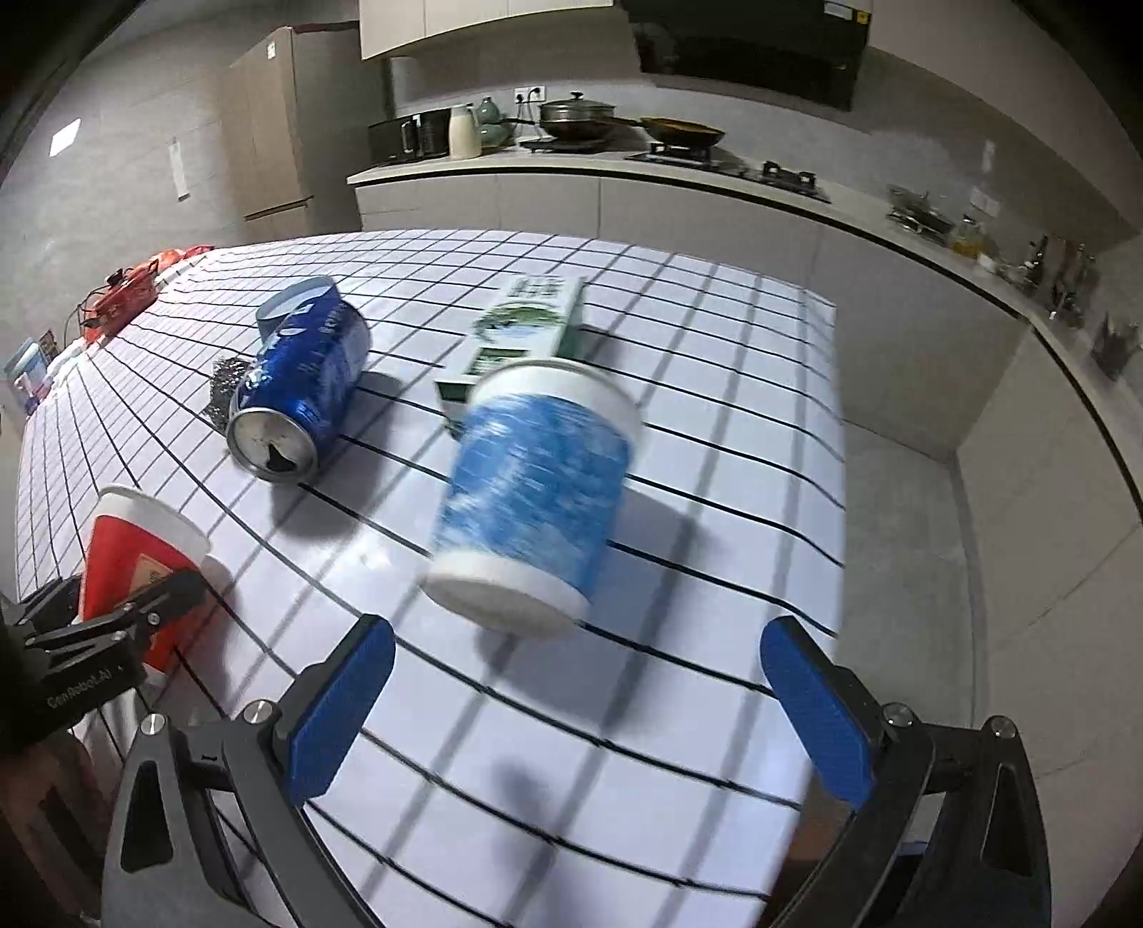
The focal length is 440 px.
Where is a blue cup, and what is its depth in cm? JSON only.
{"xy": [532, 500], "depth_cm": 13.0}
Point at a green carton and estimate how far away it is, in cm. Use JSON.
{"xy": [525, 325], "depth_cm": 22.7}
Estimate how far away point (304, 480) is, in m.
0.203
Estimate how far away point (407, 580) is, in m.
0.170
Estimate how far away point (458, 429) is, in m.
0.219
